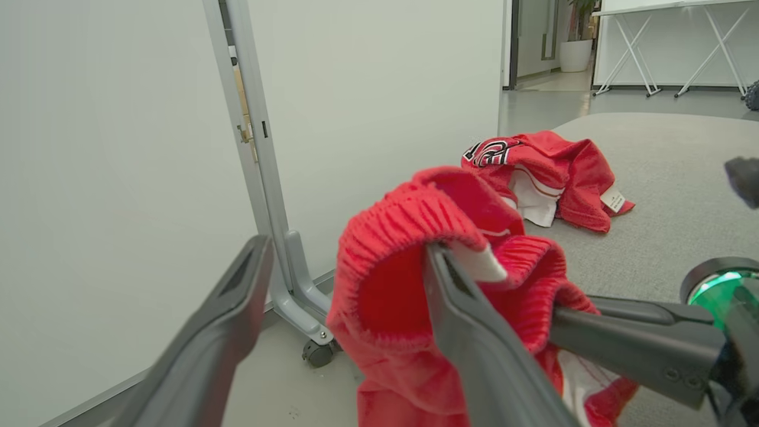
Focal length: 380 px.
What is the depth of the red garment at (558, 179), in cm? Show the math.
Real span ≈ 15.9 cm
Edges: (507, 137), (609, 221)
Span in pixels = √((609 - 507)² + (221 - 137)²) = 132 px
Distance from the camera = focal length × real span / span in pixels = 380 × 15.9 / 132 = 45.8 cm
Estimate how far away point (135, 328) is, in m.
0.71
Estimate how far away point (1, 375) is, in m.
0.59
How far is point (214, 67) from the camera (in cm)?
69.2
